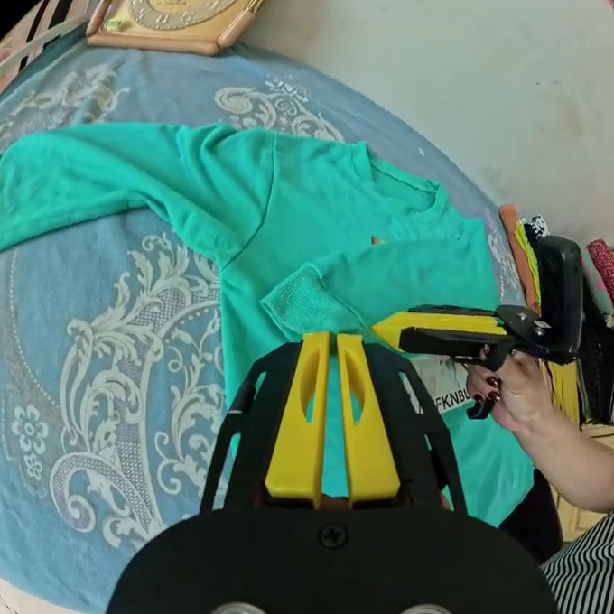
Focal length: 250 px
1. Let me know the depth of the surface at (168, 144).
284 mm
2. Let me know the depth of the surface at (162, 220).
262 mm
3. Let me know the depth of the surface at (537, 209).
939 mm
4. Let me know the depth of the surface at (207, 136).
290 mm
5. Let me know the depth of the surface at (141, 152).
264 mm
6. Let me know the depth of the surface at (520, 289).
772 mm
